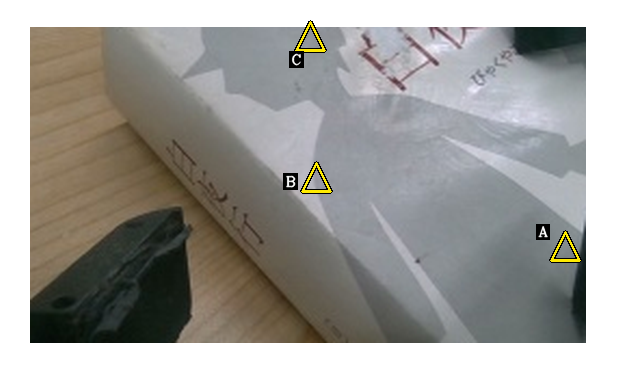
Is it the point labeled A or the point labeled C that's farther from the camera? point labeled C
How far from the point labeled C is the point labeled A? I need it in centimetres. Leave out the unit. 7.8
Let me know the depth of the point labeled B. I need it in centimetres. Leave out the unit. 10.5
